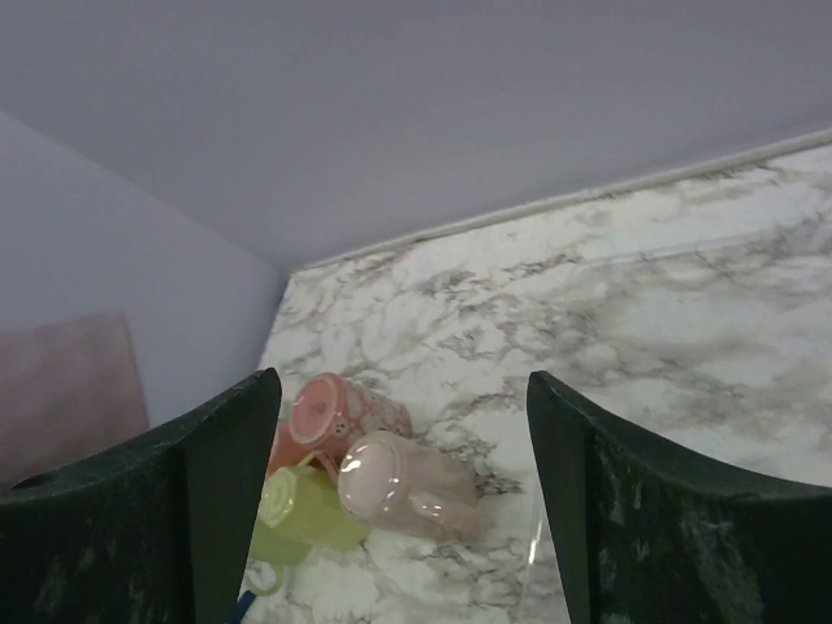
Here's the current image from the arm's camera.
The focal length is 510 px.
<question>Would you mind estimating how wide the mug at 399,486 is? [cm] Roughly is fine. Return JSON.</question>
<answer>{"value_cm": 8}</answer>
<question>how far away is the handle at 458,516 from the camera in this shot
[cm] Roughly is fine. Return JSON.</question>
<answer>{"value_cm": 46}</answer>
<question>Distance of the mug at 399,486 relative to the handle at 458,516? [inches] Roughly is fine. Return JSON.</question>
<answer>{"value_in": 3}</answer>
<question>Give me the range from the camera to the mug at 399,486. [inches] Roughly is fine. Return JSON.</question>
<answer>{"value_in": 17}</answer>
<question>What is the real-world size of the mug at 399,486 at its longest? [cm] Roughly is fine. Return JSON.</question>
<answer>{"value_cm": 15}</answer>
